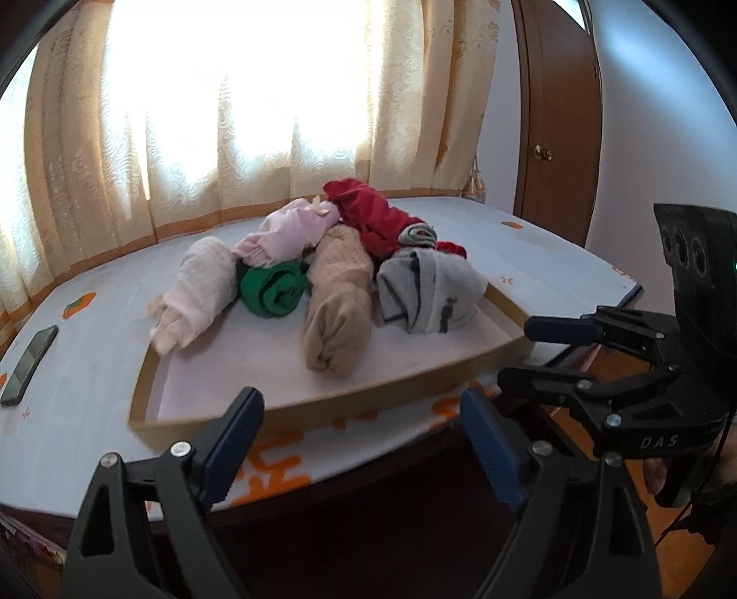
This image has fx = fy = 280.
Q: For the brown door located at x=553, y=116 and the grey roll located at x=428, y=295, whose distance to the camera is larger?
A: brown door
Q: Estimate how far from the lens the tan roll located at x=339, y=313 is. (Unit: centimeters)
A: 17.7
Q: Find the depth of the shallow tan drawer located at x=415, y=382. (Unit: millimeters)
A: 164
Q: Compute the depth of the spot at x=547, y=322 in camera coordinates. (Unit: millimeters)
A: 163
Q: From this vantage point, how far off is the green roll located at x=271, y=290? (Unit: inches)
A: 8.8
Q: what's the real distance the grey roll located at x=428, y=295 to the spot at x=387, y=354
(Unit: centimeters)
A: 5.6
